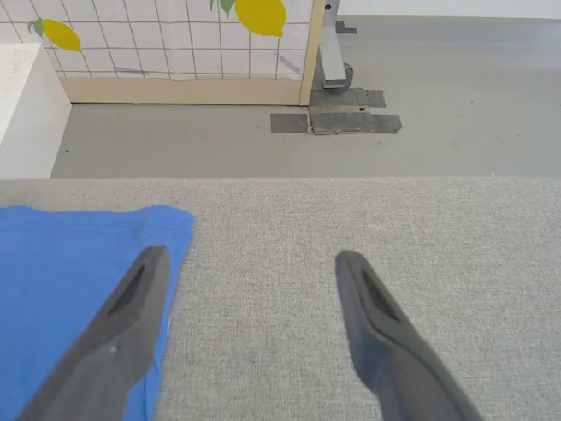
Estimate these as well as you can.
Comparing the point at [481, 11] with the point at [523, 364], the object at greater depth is the point at [481, 11].
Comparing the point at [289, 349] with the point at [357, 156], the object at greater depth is the point at [357, 156].
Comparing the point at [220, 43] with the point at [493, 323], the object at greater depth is the point at [220, 43].
